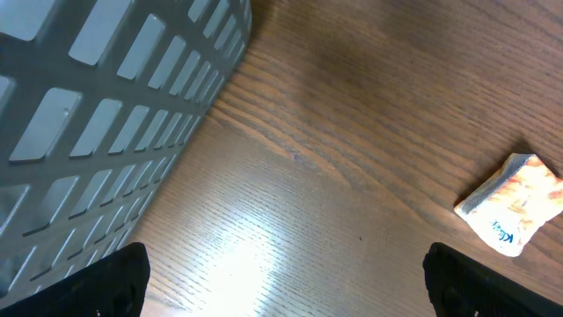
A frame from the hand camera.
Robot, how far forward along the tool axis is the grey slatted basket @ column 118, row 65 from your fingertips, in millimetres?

49 millimetres

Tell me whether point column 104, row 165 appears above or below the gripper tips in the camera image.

above

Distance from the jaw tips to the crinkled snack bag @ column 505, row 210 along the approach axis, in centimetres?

11.9 centimetres

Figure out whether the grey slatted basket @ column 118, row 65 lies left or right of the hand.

left

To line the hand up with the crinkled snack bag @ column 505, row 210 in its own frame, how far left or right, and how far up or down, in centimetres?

18.2 centimetres right, 6.8 centimetres down

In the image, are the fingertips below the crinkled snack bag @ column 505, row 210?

yes

